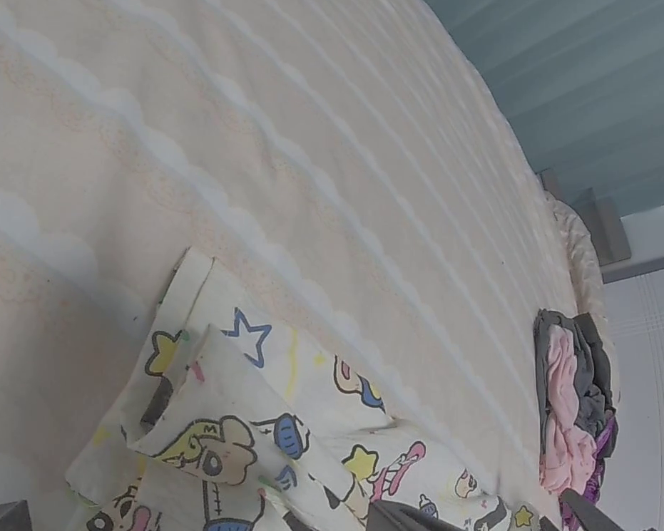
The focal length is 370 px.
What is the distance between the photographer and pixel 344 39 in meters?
0.389

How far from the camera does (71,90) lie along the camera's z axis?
135mm

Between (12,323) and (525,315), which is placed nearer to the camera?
(12,323)

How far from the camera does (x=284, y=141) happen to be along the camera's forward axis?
0.238 m

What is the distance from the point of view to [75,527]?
0.270 ft

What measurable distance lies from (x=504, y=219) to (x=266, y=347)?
0.603m

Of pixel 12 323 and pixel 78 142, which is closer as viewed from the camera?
pixel 12 323

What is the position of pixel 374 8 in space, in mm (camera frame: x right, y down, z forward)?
(90, -392, 545)

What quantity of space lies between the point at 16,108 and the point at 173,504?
16.7 centimetres

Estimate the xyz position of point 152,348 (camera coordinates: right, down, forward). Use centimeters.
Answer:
(-6.0, 2.8, 11.4)

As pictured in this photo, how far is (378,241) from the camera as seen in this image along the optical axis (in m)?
0.285

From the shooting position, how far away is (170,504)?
92 millimetres

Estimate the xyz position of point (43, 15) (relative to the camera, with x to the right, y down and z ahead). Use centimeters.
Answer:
(-13.0, -13.8, 13.5)

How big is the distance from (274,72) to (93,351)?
23.2cm

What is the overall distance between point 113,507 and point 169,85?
201 mm

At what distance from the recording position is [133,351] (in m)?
0.122

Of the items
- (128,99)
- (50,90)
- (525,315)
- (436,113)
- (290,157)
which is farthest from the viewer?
(525,315)

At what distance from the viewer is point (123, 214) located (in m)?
0.136

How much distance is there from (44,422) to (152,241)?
0.085m

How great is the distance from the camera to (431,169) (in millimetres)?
430

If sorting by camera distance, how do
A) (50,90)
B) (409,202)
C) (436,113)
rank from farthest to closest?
(436,113) → (409,202) → (50,90)

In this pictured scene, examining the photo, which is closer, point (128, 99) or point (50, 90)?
point (50, 90)
